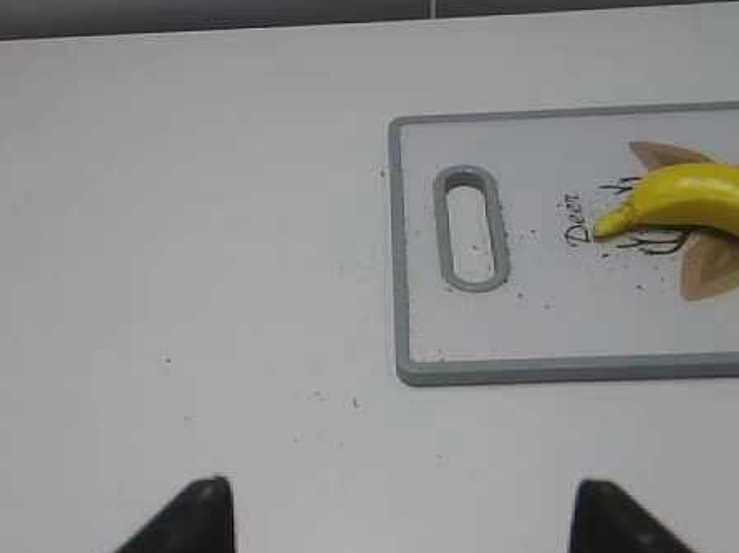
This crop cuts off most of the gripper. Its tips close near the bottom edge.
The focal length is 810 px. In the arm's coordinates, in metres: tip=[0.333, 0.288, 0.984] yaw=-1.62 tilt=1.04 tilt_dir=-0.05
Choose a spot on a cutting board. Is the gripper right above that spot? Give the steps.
Cutting board: pixel (425, 307)
Spot straight below the gripper: below the image
Gap right in the image ≈ 0.017 m
Gap up in the image ≈ 0.242 m
Image right, in the arm's axes = (cos(yaw), sin(yaw)) = (cos(-1.62), sin(-1.62)) = (-0.049, -0.999)
Image up, in the arm's axes = (-sin(yaw), cos(yaw)) = (0.999, -0.049)
Move = gap right × image right + gap up × image up = 0.017 × (-0.049, -0.999) + 0.242 × (0.999, -0.049) = (0.241, -0.029) m
Target = tip + move = (0.333, 0.288) + (0.241, -0.029) = (0.574, 0.259) m
Distance to move = √(0.241² + (-0.029)²) = 0.243 m
Lined up (within 0.02 m)? 0.243 ≥ 0.02, so no
